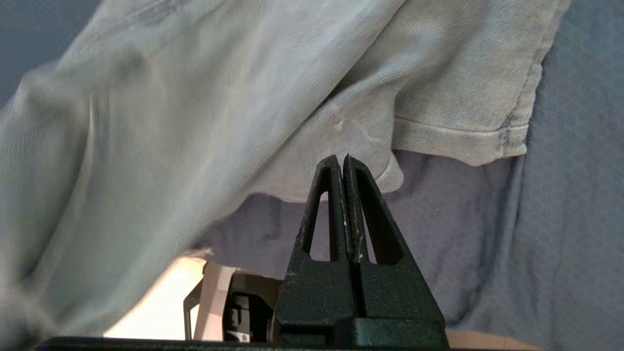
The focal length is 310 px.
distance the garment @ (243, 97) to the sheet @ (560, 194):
0.240 m.
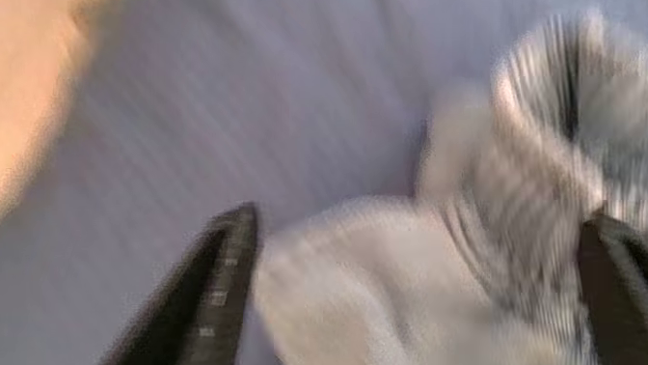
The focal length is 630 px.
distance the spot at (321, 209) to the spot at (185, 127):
0.073 m.
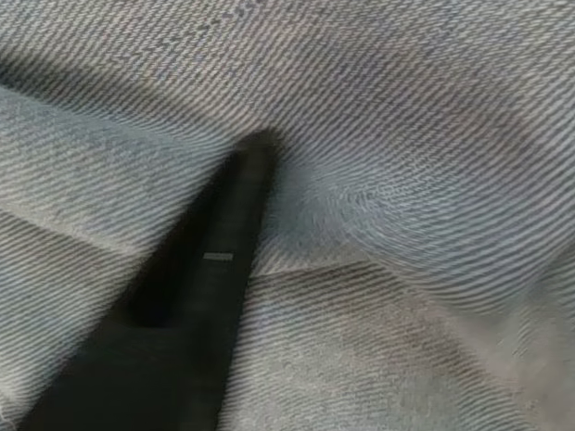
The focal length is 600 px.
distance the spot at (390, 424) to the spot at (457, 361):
0.022 m.
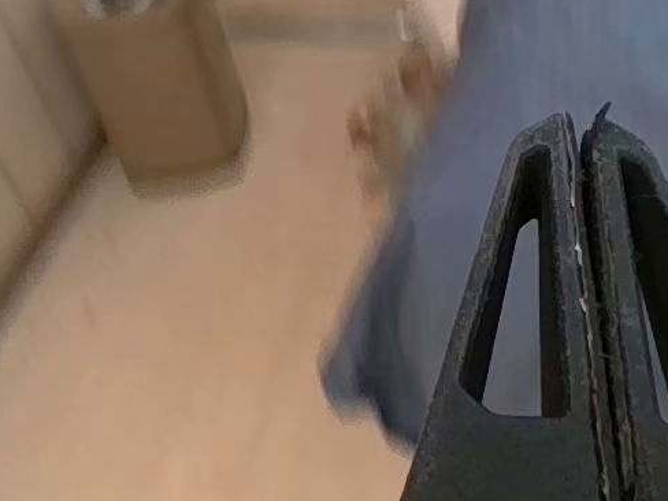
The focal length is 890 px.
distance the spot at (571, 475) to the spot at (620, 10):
0.424 m.
